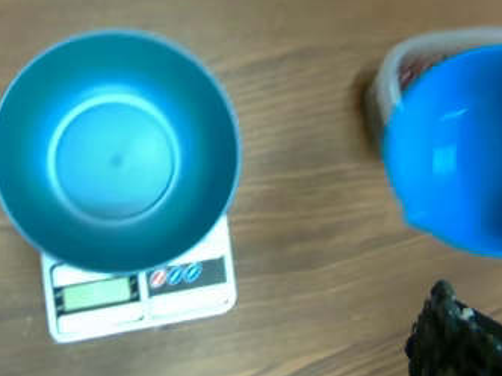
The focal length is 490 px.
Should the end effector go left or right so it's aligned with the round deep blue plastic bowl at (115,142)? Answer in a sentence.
Compared with the jaws, the round deep blue plastic bowl at (115,142) is off to the left.
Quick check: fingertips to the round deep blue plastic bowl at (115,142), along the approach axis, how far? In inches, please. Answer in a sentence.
The gripper's remaining advance to be level with the round deep blue plastic bowl at (115,142) is 11.3 inches.
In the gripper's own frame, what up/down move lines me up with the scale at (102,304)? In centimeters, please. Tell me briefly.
It's 21.5 centimeters down.
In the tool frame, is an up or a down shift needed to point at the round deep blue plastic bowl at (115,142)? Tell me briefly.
Move down.
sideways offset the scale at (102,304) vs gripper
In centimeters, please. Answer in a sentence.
The sideways correction needed to align the end effector with the scale at (102,304) is 7.2 centimeters to the left.
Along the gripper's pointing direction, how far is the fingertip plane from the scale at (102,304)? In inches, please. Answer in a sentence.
The approach depth from the fingertips to the scale at (102,304) is about 8.9 inches.
